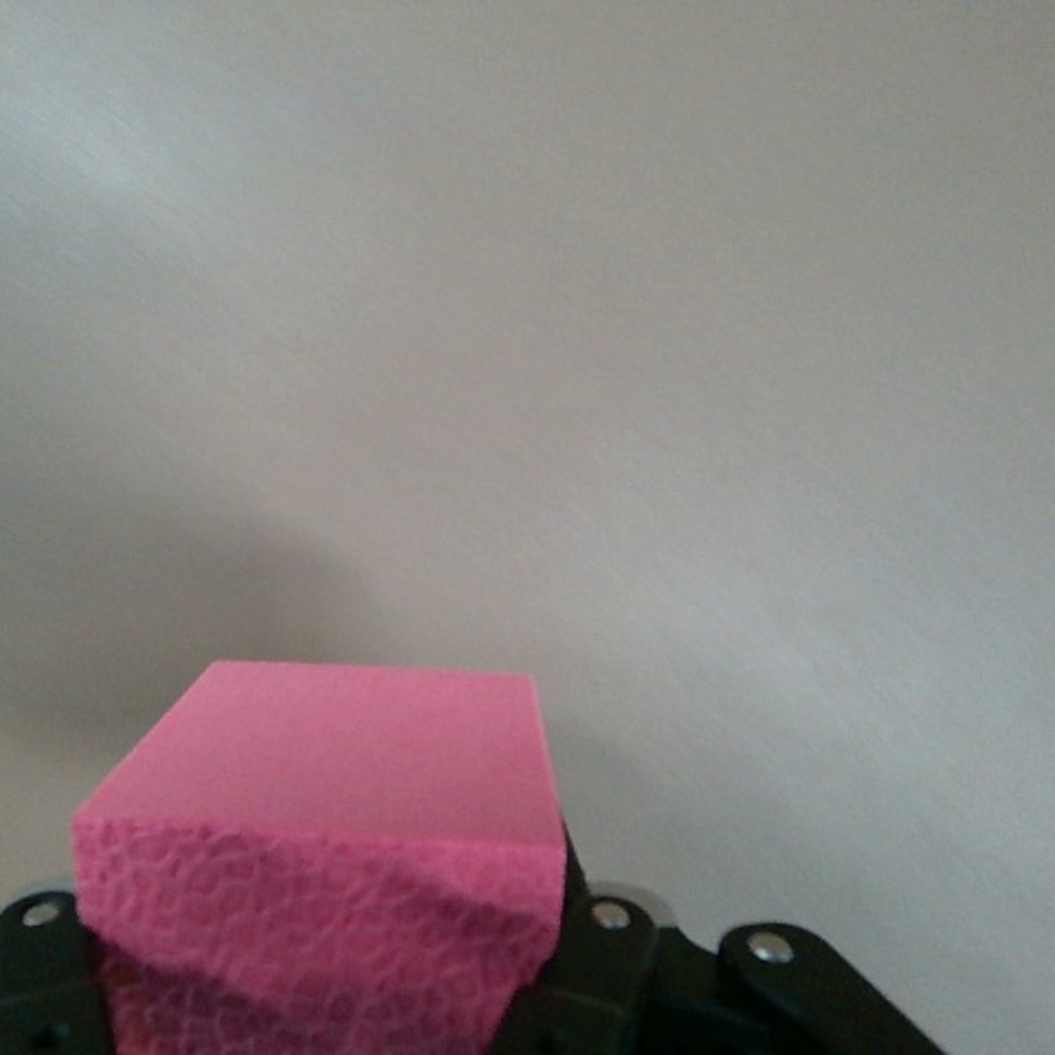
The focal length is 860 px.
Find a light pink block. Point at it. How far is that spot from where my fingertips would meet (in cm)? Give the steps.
Where the fingertips would meet: at (360, 859), depth ~ 16.4 cm
Light pink block: at (321, 858), depth ~ 10.1 cm
Forward = object depth - fingertip depth = 10.1 - 16.4 = -6.3 cm
Right of the fingertips ~ -0.1 cm
Down from the fingertips ~ -2.4 cm
Straight-line distance = sqrt(forward**2 + right**2 + down**2) = sqrt((-6.3)**2 + (-0.1)**2 + (-2.4)**2) = 6.7 cm
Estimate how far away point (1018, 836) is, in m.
0.24
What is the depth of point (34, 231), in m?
0.22
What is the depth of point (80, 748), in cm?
23.0
